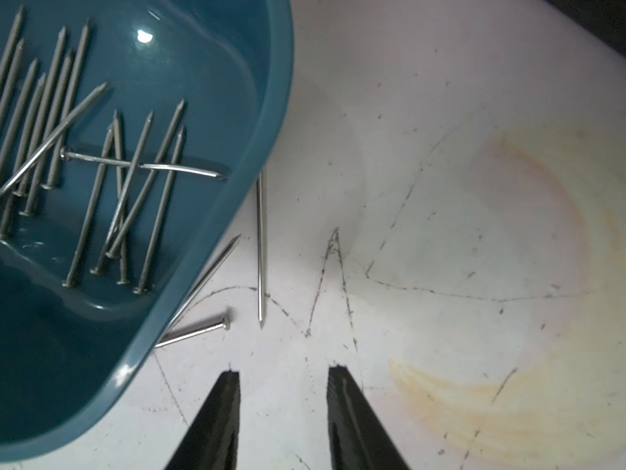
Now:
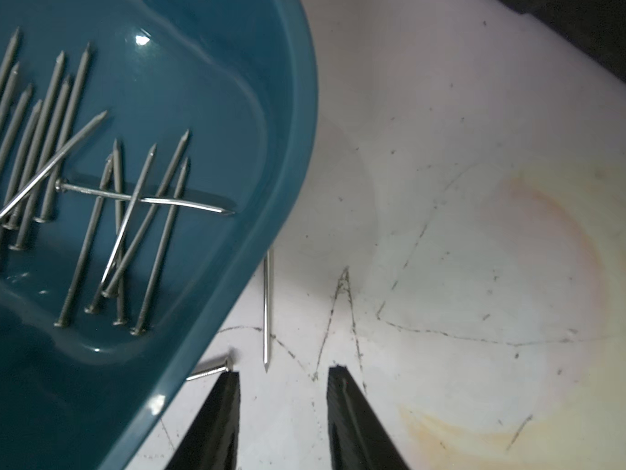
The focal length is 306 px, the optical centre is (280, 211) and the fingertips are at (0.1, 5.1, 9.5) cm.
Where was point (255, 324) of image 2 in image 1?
[250, 284]
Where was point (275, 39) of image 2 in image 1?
out of view
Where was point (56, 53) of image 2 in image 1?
[58, 29]
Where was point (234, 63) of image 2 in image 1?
[225, 32]
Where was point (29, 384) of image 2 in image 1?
[39, 336]
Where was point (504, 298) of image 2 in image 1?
[489, 256]
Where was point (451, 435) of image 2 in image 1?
[439, 388]
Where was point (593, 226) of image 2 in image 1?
[576, 185]
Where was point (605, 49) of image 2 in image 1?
[584, 7]
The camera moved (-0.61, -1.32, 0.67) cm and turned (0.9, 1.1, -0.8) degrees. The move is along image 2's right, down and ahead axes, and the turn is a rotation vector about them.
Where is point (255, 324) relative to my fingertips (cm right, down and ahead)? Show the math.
Match in image 1: (250, 284)
Lens distortion: small
With the camera's turn undone = (250, 284) rotated by (-0.9, -1.1, 0.8) degrees = (243, 289)
Shift in y = 289 - 324 = -35 px
Pixels from centre = 289 - 211 = 78 px
Depth = (focal length × move down - pixels from centre × move ahead) / shift = (306 × (-1.32) - 78 × 0.67) / (-35) = (-403.92 - 52.26) / (-35) = -456.18 / (-35) = 13.0 cm
Right of the camera ≈ -1.1 cm
Down from the camera ≈ 4.5 cm
From the fingertips = (right, down, depth) - fingertips = (-1.1, 4.5, 13.0) - (0.1, 5.1, 9.5) = (-1.2, -0.6, 3.5) cm
Would the fingertips close on that exact spot? no
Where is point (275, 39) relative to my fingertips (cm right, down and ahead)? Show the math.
Match in image 1: out of view, so can't triangulate
Estimated depth ≈ 7.6 cm
Right of the camera ≈ -0.1 cm
Down from the camera ≈ -4.0 cm
From the fingertips = (right, down, depth) - fingertips = (-0.1, -4.0, 7.6) - (0.1, 5.1, 9.5) = (-0.2, -9.1, -1.9) cm
Would the fingertips close on that exact spot? no
